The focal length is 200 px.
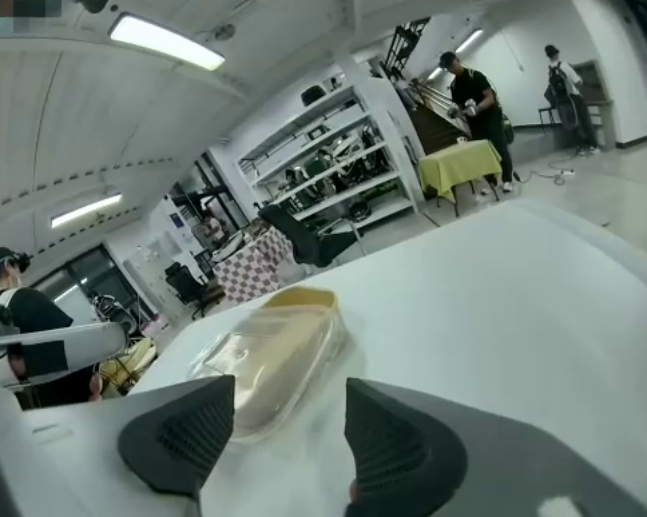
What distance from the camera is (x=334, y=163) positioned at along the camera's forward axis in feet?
8.644

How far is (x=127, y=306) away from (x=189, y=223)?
2.711 metres

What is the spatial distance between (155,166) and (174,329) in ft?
10.580

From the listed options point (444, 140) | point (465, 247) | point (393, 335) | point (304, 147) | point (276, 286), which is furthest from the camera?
point (444, 140)

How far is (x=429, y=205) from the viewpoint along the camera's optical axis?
275.7 cm

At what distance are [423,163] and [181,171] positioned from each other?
422.8cm

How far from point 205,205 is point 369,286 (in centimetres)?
632.6

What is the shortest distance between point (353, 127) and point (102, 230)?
17.237 feet

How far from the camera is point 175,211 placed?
457.0 cm

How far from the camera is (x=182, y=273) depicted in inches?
129.53

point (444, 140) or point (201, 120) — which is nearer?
point (201, 120)

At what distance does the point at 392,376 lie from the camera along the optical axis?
0.491 ft

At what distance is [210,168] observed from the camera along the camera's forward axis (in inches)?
214.93

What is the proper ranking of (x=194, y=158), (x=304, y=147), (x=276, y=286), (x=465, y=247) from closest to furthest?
(x=465, y=247) < (x=276, y=286) < (x=304, y=147) < (x=194, y=158)

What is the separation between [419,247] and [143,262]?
486.3 cm

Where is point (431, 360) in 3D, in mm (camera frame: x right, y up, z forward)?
(91, -80, 148)

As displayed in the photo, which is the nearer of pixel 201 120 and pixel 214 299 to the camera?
pixel 201 120

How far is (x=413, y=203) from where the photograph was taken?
9.008 feet

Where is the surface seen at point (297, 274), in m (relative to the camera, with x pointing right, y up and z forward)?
(-0.303, -0.185, 2.342)

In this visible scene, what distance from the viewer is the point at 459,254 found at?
238mm

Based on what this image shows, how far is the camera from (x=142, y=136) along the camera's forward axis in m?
1.970

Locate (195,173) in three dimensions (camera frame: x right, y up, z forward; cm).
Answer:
(-376.6, 273.8, 521.6)

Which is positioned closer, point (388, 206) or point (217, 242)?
point (388, 206)
